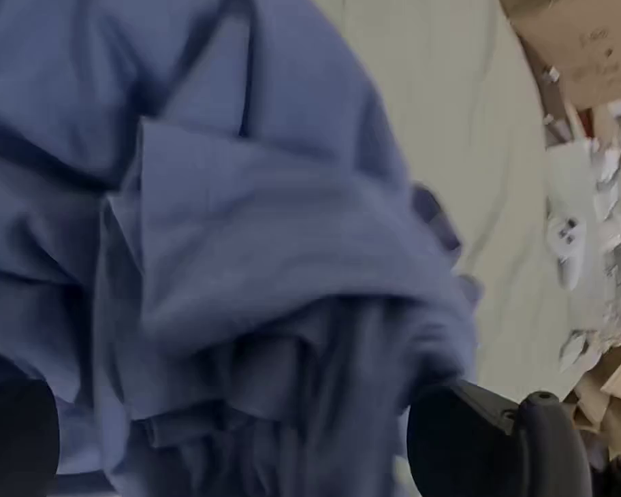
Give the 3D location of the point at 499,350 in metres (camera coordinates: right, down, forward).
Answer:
(0.184, 0.099, 0.345)

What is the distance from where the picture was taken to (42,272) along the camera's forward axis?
0.308 ft

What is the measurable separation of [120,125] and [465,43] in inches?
14.86

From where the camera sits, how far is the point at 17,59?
0.286 feet

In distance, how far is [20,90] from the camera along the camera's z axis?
0.089 meters

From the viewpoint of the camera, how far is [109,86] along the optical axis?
107mm

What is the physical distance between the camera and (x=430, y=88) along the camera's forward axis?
11.18 inches

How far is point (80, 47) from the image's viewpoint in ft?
0.326

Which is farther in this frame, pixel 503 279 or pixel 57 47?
pixel 503 279

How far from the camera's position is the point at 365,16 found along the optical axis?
0.238 m

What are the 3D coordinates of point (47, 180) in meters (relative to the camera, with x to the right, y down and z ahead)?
(-0.080, -0.020, 0.098)

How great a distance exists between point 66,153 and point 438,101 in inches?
10.84

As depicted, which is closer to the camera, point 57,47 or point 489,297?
point 57,47

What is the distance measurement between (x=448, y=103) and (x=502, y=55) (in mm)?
240

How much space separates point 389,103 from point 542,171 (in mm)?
375

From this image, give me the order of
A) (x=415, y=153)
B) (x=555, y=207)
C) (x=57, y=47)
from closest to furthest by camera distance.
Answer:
(x=57, y=47)
(x=415, y=153)
(x=555, y=207)

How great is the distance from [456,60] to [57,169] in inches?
13.86

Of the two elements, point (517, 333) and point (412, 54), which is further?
point (517, 333)

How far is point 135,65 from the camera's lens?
111 millimetres

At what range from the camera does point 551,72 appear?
0.662m

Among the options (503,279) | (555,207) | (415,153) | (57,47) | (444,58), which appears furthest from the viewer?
(555,207)

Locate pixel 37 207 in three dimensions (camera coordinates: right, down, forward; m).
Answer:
(-0.078, -0.011, 0.092)

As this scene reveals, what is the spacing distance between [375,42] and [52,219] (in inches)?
9.15
